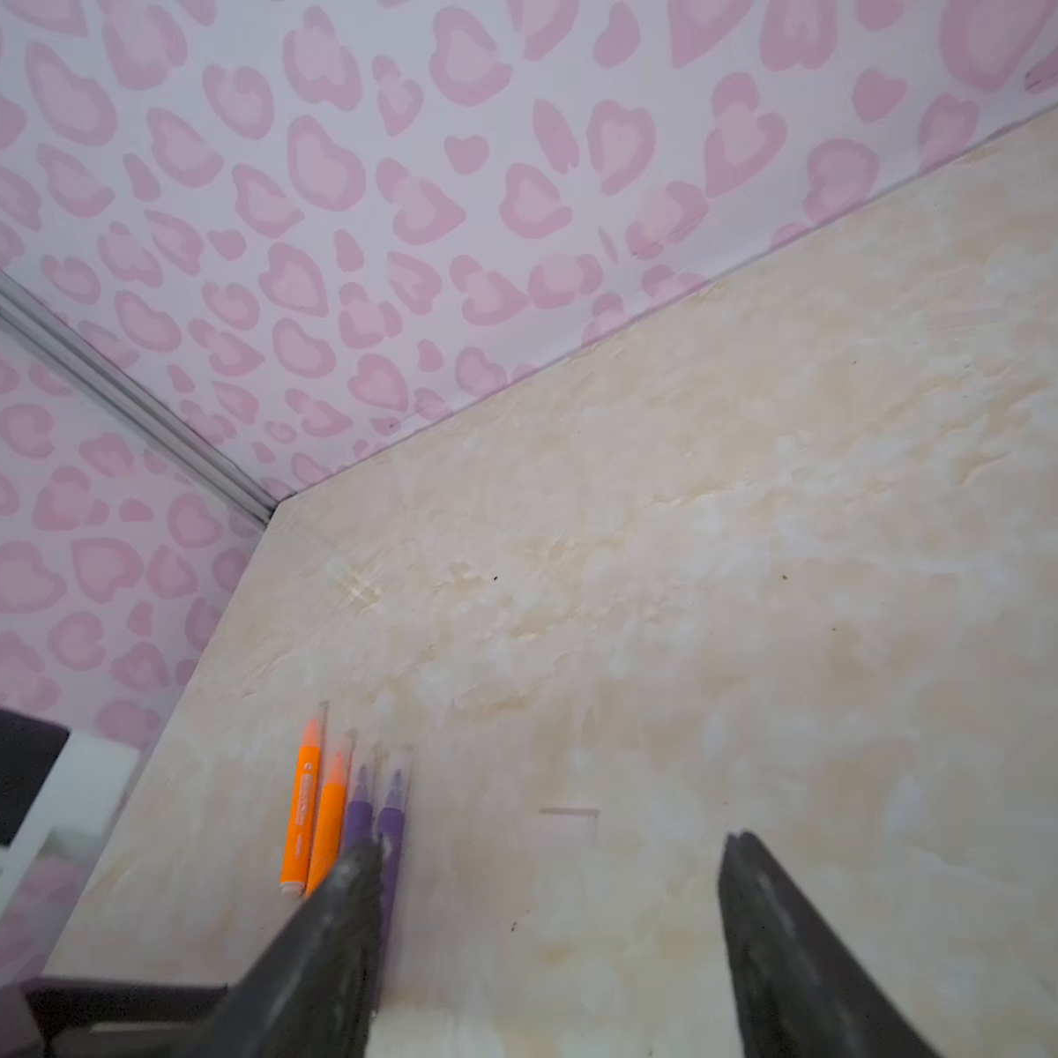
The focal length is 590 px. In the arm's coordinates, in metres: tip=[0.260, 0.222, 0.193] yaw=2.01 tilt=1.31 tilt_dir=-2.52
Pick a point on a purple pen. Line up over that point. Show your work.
Purple pen: pixel (391, 821)
Where the gripper would land: (847, 1034)
Error right in the image ≈ -0.228 m
Error up in the image ≈ 0.107 m
Image right, in the arm's axes = (cos(yaw), sin(yaw)) = (cos(2.01), sin(2.01)) = (-0.425, 0.905)
Image up, in the arm's axes = (-sin(yaw), cos(yaw)) = (-0.905, -0.425)
Move = error right * image right + error up * image up = -0.228 * (-0.425, 0.905) + 0.107 * (-0.905, -0.425) = (0.000, -0.252) m
New position = tip + move = (0.260, 0.222) + (0.000, -0.252) = (0.260, -0.030) m
Length of the move = sqrt(0.000^2 + (-0.252)^2) = 0.252 m
Lined up before the move (within 0.02 m)? 0.252 >= 0.02, so no
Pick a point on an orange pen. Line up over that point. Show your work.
Orange pen: pixel (302, 809)
Where the gripper would land: (847, 1034)
Error right in the image ≈ -0.314 m
Error up in the image ≈ 0.131 m
Image right, in the arm's axes = (cos(yaw), sin(yaw)) = (cos(2.01), sin(2.01)) = (-0.425, 0.905)
Image up, in the arm's axes = (-sin(yaw), cos(yaw)) = (-0.905, -0.425)
Move = error right * image right + error up * image up = -0.314 * (-0.425, 0.905) + 0.131 * (-0.905, -0.425) = (0.015, -0.340) m
New position = tip + move = (0.260, 0.222) + (0.015, -0.340) = (0.275, -0.118) m
Length of the move = sqrt(0.015^2 + (-0.340)^2) = 0.340 m
Lined up before the move (within 0.02 m)? 0.340 >= 0.02, so no
